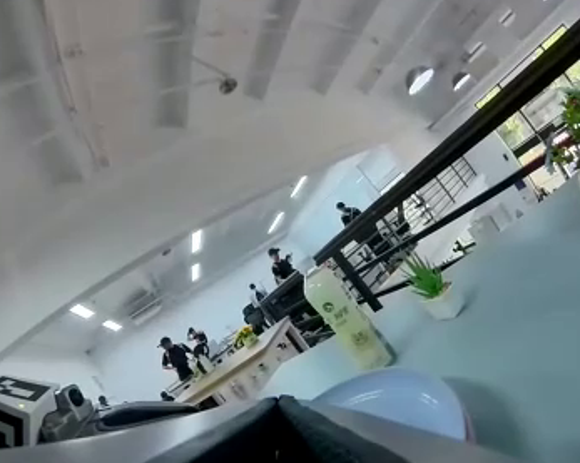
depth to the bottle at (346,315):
0.4 m
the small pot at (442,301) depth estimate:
0.3 m
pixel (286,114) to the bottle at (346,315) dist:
4.4 m
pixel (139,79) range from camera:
2.3 m
